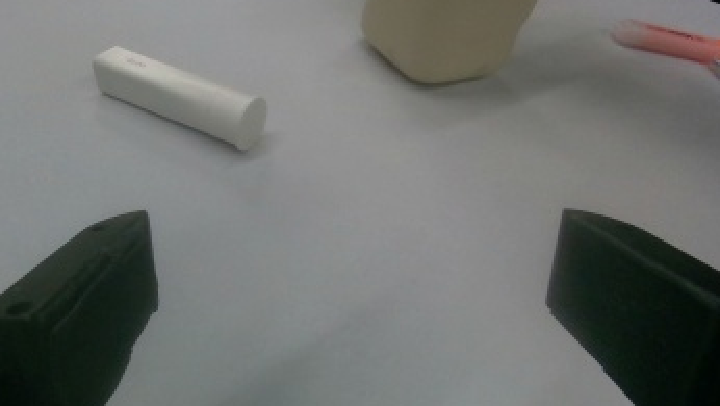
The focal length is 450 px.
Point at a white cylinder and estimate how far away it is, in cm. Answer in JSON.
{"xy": [180, 98], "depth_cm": 20.8}
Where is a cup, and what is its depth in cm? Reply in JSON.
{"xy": [450, 15], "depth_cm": 24.3}
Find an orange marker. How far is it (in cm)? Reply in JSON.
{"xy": [689, 46], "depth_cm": 35.9}
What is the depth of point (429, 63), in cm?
26.8
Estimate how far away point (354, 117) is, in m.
0.247
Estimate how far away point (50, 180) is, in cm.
18.7
